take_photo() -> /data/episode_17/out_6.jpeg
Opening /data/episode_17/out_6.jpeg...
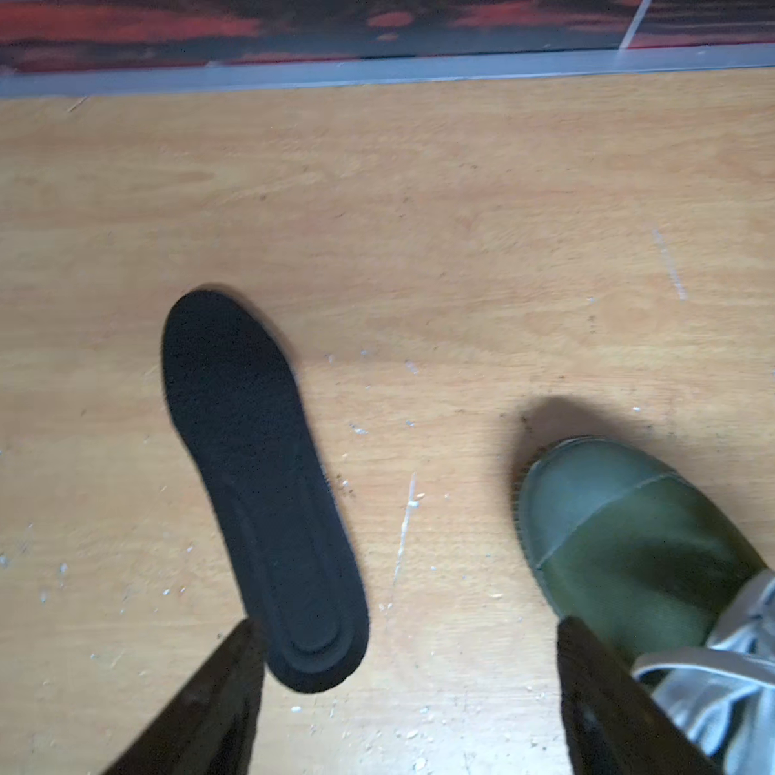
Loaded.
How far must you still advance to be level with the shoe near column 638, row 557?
roughly 0.091 metres
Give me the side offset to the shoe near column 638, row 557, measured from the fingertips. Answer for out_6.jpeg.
right by 0.116 metres
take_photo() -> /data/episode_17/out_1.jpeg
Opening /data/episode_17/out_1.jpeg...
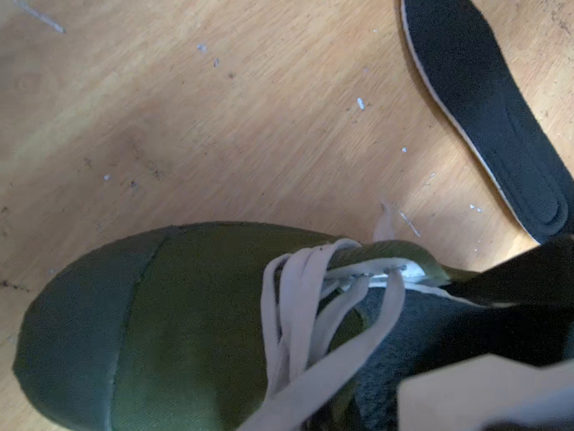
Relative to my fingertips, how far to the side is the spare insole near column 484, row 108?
right by 0.129 metres
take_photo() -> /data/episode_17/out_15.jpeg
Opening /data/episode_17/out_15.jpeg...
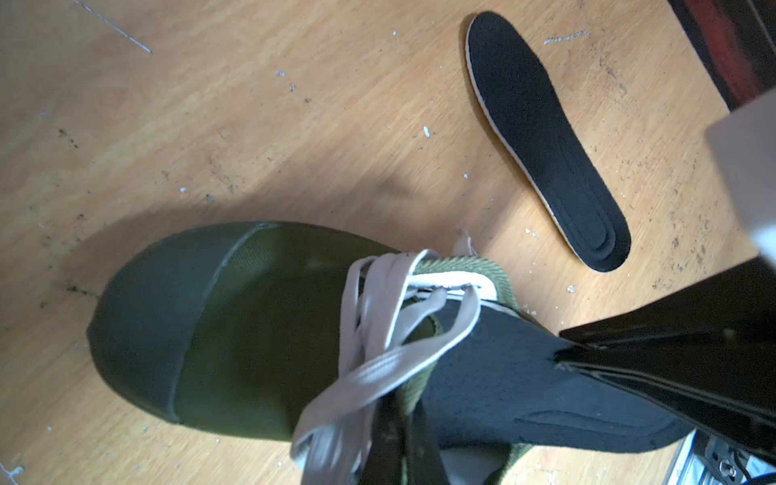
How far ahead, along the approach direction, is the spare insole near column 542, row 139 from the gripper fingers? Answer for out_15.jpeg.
roughly 0.196 metres
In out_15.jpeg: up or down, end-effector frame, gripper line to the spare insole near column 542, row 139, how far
up by 0.057 metres
